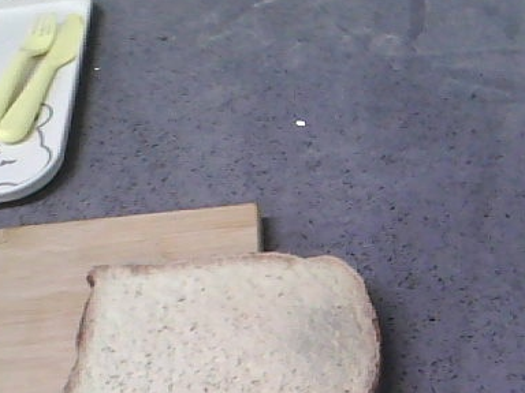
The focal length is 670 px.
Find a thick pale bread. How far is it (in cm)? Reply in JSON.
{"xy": [242, 359], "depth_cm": 29.6}
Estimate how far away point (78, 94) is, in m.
0.502
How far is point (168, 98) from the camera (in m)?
0.486
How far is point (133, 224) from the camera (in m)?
0.381
